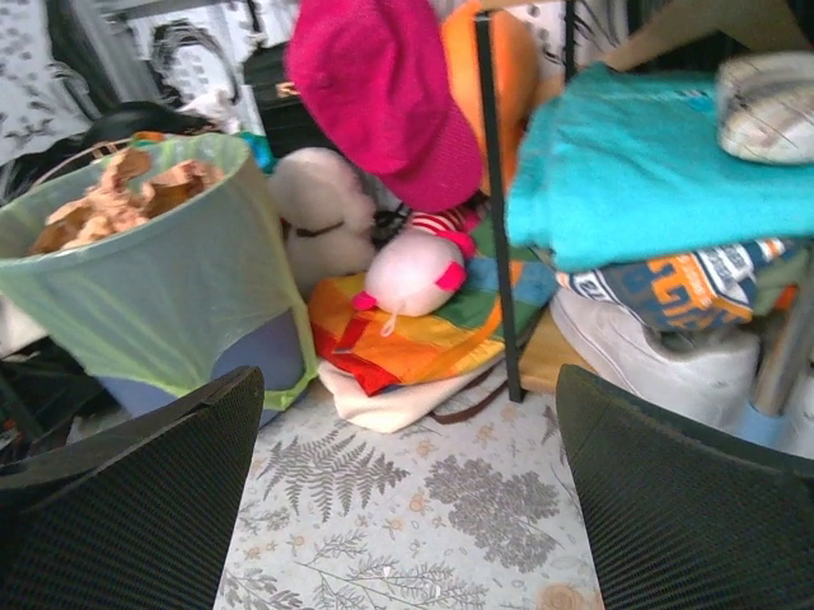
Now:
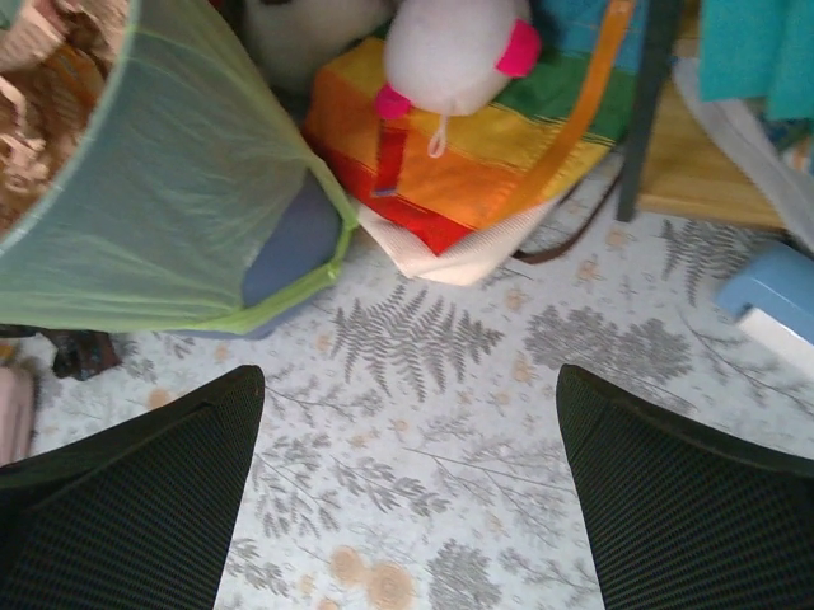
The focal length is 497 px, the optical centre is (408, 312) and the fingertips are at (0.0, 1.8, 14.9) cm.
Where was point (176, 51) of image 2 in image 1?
[246, 193]
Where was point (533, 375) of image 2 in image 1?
[427, 507]
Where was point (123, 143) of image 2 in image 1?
[195, 219]
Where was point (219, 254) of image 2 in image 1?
[212, 325]
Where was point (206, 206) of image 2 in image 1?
[220, 283]
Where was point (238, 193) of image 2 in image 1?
[244, 286]
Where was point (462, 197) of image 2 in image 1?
[397, 357]
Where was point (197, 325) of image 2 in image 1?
[167, 386]
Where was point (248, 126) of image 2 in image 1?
[267, 255]
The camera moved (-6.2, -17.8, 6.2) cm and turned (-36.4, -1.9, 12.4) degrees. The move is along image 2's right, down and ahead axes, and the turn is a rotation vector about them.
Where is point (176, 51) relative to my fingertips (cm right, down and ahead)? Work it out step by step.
In image 1: (246, 193)
Lens distortion: small
Corrected for the turn = (246, 193) rotated by (36.4, 1.9, -12.4) degrees = (120, -200)
Disparity in y = -200 - 51 = -251 px
Pixels from centre = -200 - 312 = -512 px
Depth = (focal length * move down - pixels from centre * move ahead) / disparity = (497 * (-17.8) - (-512) * 6.2) / (-251) = (-8846.6 - (-3174.4)) / (-251) = -5672.2 / (-251) = 22.6 cm
Right of the camera: about -10.8 cm
Down from the camera: about -12.1 cm
From the fingertips = (right, down, depth) - fingertips = (-10.8, -12.1, 22.6) - (0.0, 1.8, 14.9) = (-10.8, -13.9, 7.7) cm
Between the fingers? no
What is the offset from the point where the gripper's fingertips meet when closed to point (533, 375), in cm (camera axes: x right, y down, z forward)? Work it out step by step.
In image 1: (427, 507)
Lens distortion: small
Corrected for the turn = (427, 507) rotated by (36.4, 1.9, -12.4) degrees = (449, 171)
Disparity in y = 171 - 375 = -204 px
Pixels from centre = 171 - 312 = -141 px
Depth = (focal length * move down - pixels from centre * move ahead) / disparity = (497 * (-17.8) - (-141) * 6.2) / (-204) = (-8846.6 - (-874.2)) / (-204) = -7972.4 / (-204) = 39.1 cm
Right of the camera = (x - centre x) * depth / focal length = (533 - 408) * 39.1 / 497 = 9.8 cm
Down from the camera = (y - centre y) * depth / focal length = (375 - 312) * 39.1 / 497 = 5.0 cm
From the fingertips = (right, down, depth) - fingertips = (9.8, 5.0, 39.1) - (0.0, 1.8, 14.9) = (9.8, 3.2, 24.2) cm
Between the fingers? no
